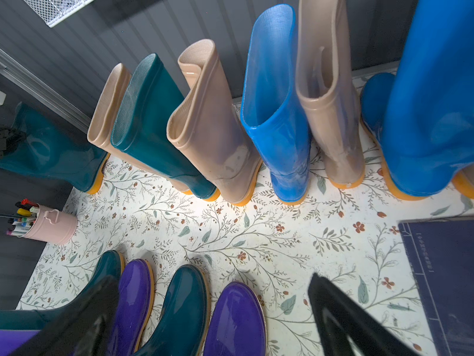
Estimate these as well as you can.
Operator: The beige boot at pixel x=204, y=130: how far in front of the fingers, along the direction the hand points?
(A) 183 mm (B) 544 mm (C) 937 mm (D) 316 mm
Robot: (A) 183 mm
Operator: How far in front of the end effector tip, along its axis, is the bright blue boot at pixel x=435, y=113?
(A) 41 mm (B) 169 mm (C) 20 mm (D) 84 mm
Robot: (B) 169 mm
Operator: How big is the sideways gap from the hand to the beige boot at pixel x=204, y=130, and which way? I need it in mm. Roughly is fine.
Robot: left: 17 mm
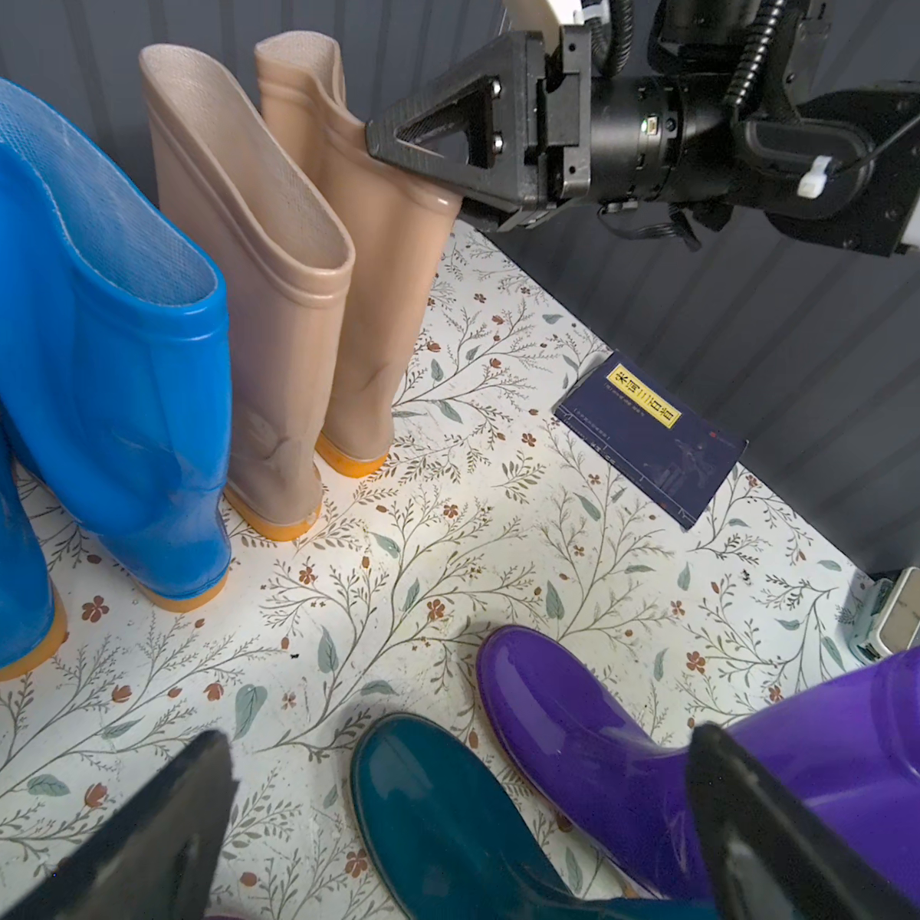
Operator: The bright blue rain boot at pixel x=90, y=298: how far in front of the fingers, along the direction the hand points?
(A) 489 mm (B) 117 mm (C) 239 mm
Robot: (B) 117 mm
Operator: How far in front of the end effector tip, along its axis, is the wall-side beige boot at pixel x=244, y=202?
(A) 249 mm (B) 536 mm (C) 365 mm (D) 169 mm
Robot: (D) 169 mm
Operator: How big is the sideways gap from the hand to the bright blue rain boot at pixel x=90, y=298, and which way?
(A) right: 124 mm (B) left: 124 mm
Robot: (B) left: 124 mm
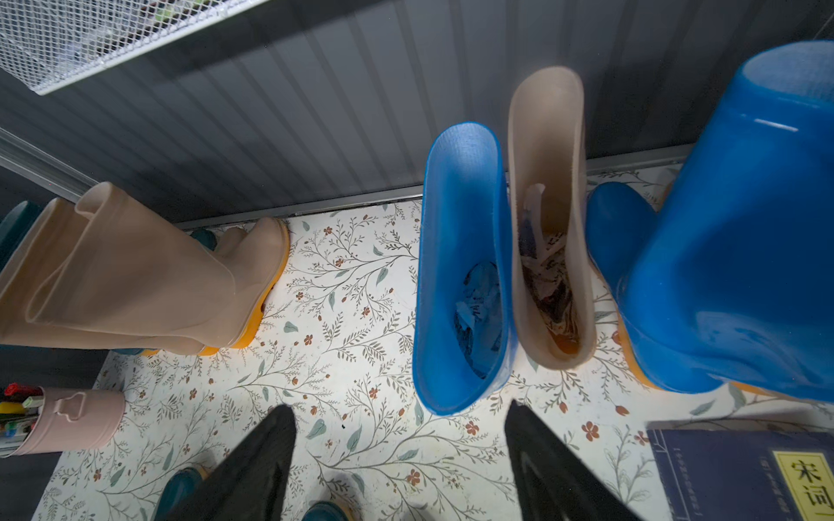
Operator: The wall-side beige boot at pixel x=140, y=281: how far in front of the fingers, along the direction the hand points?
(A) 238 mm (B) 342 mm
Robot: (A) 238 mm
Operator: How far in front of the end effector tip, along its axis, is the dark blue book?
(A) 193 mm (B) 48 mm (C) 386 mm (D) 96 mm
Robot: (D) 96 mm
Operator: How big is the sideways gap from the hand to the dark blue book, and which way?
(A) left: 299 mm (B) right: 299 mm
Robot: (B) right: 299 mm
